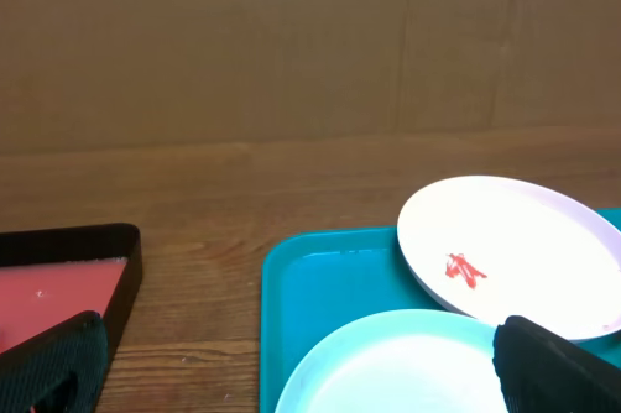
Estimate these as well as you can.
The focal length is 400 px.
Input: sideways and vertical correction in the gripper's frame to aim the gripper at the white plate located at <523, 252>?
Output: Aligning the claw with the white plate located at <523, 252> in the gripper frame takes 194 mm to the right and 130 mm down.
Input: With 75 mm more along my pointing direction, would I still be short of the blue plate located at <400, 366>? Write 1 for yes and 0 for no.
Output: 1
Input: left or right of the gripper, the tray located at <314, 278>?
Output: Right.
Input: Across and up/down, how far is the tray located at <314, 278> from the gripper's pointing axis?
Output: To line the gripper up with the tray located at <314, 278> in its own frame, it should move 11 mm to the right and 147 mm down.
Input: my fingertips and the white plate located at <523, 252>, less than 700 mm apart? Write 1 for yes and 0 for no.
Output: 1
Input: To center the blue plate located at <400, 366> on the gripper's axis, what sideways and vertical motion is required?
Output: Go 66 mm to the right and 149 mm down.
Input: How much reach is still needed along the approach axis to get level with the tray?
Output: Approx. 206 mm.
